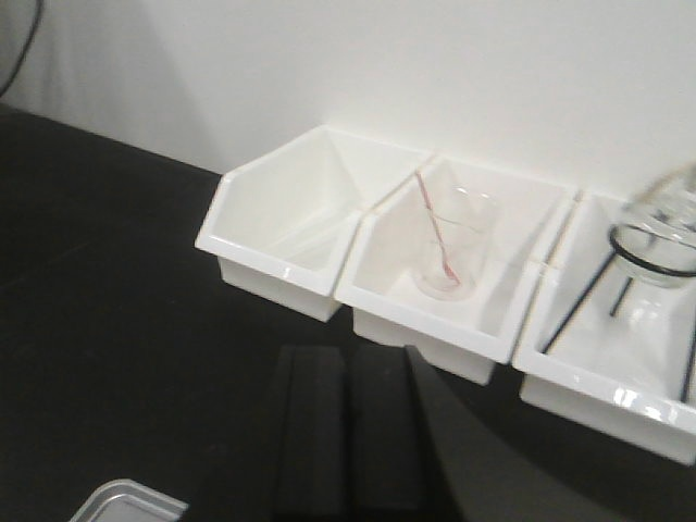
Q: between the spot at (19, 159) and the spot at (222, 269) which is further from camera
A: The spot at (19, 159).
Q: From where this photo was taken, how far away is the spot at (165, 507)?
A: ~13.7 inches.
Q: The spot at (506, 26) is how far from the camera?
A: ~20.5 inches.
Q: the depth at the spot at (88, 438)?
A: ~15.6 inches.
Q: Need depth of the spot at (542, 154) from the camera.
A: ~22.0 inches.
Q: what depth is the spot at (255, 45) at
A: ~26.3 inches.
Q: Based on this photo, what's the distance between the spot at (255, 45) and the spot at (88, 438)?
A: ~18.9 inches.
